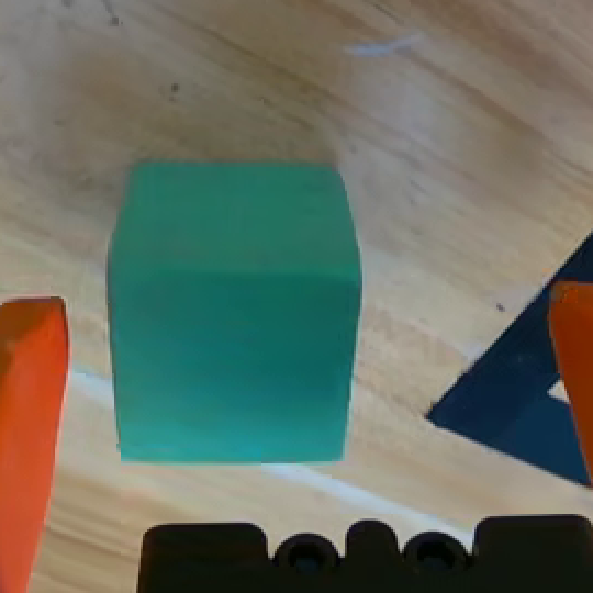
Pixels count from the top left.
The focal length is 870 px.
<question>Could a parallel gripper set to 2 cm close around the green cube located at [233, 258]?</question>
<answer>no</answer>
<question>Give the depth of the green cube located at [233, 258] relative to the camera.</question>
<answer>13.7 cm</answer>
